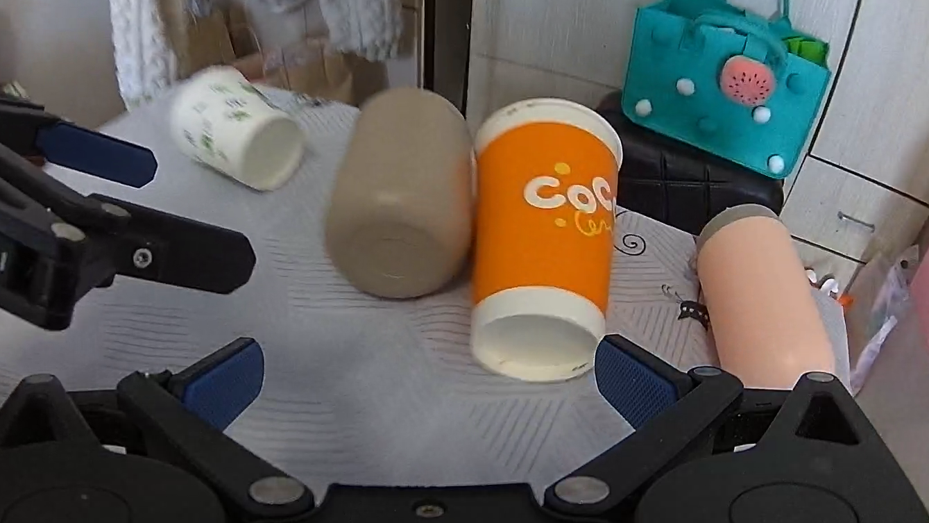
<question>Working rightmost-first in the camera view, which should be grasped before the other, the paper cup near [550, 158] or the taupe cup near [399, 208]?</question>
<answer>the paper cup</answer>
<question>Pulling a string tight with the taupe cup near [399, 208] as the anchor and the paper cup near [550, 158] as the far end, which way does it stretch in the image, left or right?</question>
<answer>right</answer>
